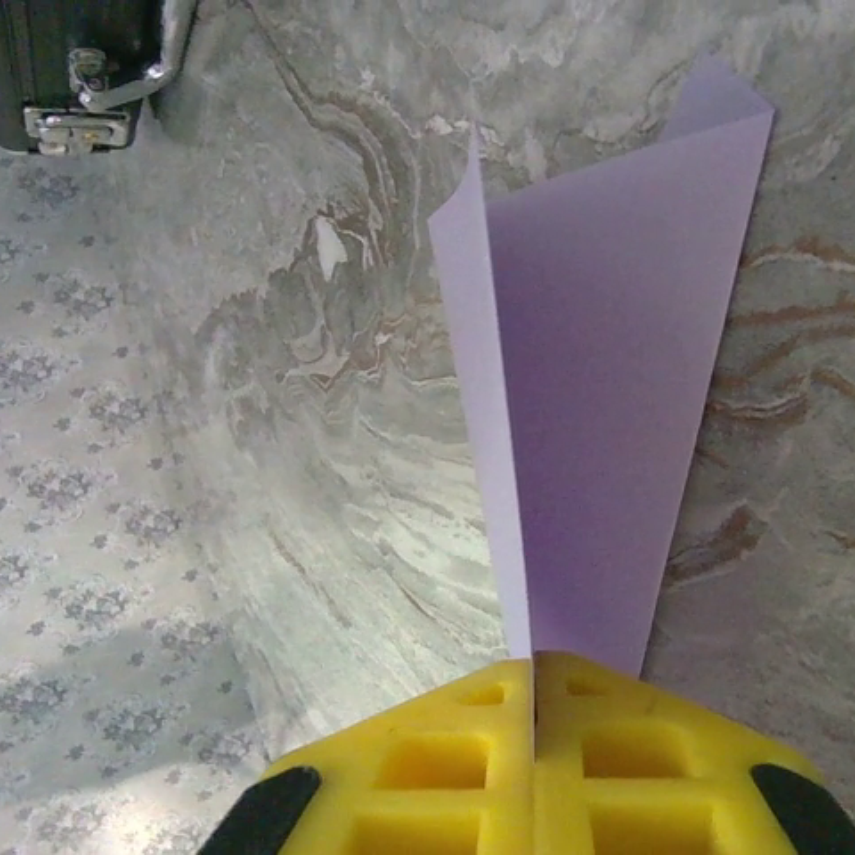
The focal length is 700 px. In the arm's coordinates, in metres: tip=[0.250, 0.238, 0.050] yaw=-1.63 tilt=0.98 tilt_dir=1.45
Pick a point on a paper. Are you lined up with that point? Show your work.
Paper: pixel (586, 284)
Spot straight below the gripper: (716, 599)
Error right in the picture ≈ -0.029 m
Error up in the picture ≈ 0.047 m
Picture right, in the arm's axes = (cos(yaw), sin(yaw)) = (cos(-1.63), sin(-1.63)) = (-0.059, -0.998)
Picture up, in the arm's axes = (-sin(yaw), cos(yaw)) = (0.998, -0.059)
Move = error right · picture right + error up · picture up = -0.029 · (-0.059, -0.998) + 0.047 · (0.998, -0.059) = (0.049, 0.026) m
New position = tip + move = (0.250, 0.238) + (0.049, 0.026) = (0.299, 0.264) m
Length of the move = √(0.049² + 0.026²) = 0.055 m
Lined up (within 0.02 m)? 0.055 ≥ 0.02, so no
